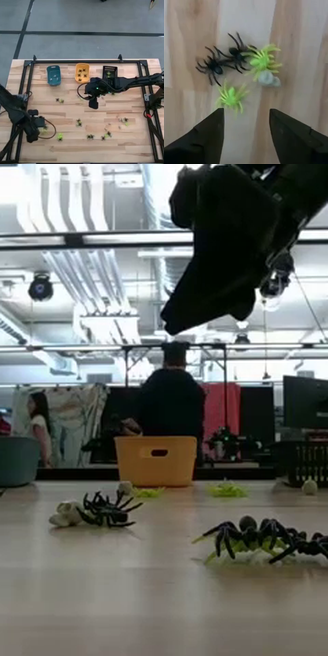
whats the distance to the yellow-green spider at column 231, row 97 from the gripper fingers 3.4 cm
